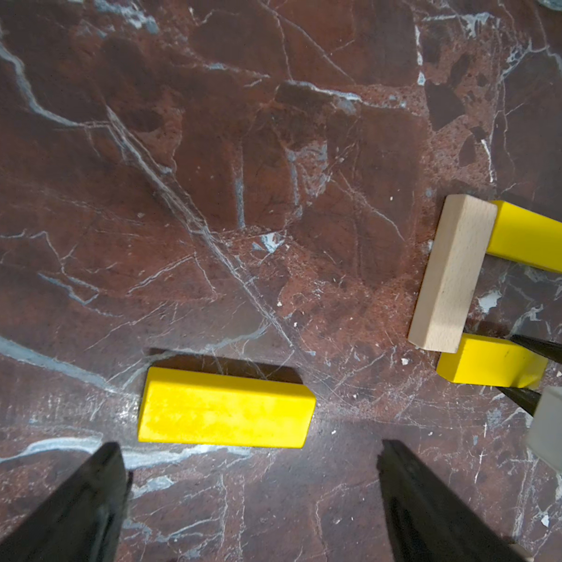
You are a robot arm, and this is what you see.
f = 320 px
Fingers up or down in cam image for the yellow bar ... Up.
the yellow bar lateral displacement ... 18.4 cm right.
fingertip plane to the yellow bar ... 13.2 cm.
